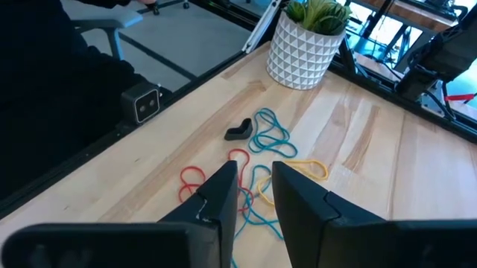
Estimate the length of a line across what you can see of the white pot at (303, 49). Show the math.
Real size ≈ 12.2 cm
Edges: (271, 45), (329, 63)
Size in pixels = √((329 - 271)² + (63 - 45)²) = 61 px
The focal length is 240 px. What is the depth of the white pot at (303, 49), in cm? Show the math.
Depth = focal length · real size / size in pixels = 240 · 12.2 / 61 = 48.0 cm
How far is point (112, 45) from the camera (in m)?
0.836
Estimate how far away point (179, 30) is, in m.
2.269
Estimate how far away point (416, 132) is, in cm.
50.6
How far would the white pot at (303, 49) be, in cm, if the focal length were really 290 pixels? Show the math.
Depth = focal length · real size / size in pixels = 290 · 12.2 / 61 = 58.0 cm
